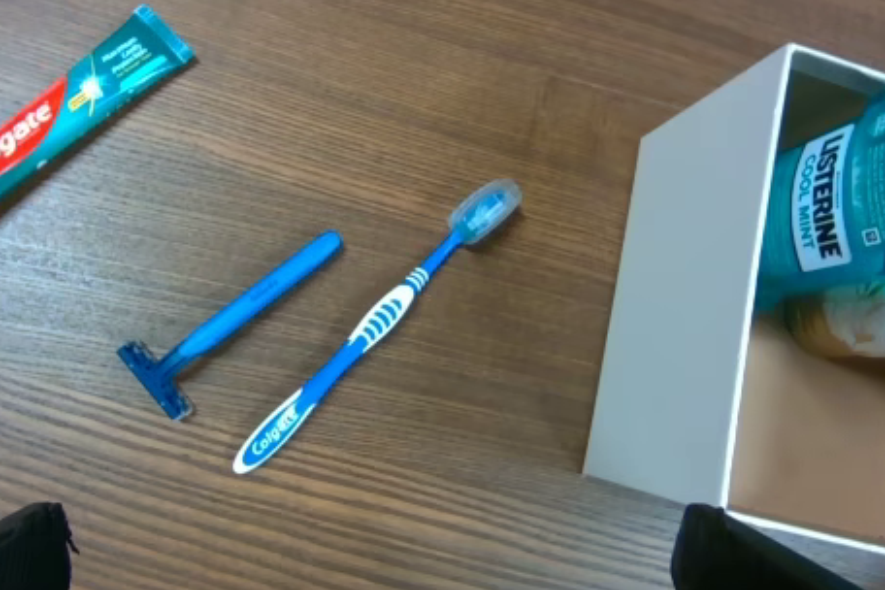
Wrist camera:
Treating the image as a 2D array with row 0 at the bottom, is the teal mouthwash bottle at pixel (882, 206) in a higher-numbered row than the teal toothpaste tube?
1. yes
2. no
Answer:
2
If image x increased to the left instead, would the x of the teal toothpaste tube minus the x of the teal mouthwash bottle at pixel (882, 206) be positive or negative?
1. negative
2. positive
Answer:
2
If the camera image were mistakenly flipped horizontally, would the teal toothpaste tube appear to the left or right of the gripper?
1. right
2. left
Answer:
1
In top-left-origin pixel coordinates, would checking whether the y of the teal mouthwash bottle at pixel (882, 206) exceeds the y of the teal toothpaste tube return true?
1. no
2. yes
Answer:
2
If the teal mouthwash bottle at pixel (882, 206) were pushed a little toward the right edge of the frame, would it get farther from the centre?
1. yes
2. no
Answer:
1
